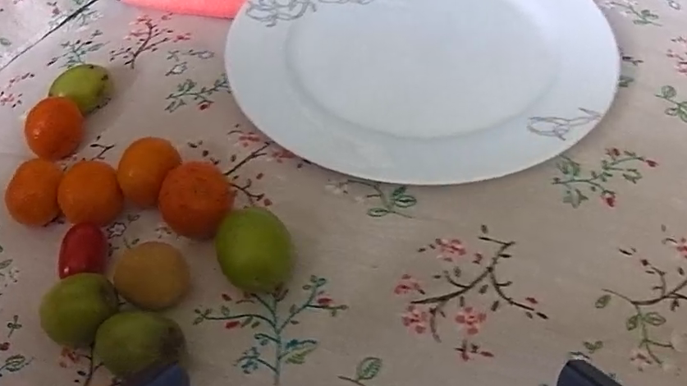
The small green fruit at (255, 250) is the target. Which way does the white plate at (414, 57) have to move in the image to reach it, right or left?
left
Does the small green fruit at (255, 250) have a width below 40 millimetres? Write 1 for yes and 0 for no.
1
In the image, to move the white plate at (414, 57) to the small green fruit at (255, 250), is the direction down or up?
down
